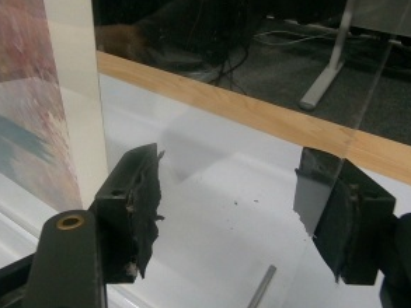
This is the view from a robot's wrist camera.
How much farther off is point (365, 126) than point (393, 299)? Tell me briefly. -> My estimate is 1.266 meters.
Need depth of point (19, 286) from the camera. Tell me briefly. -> I'd say 0.064 meters.
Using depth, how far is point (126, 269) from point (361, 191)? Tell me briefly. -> About 0.063 meters apart.
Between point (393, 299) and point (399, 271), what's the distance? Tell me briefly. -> Close to 0.006 meters.
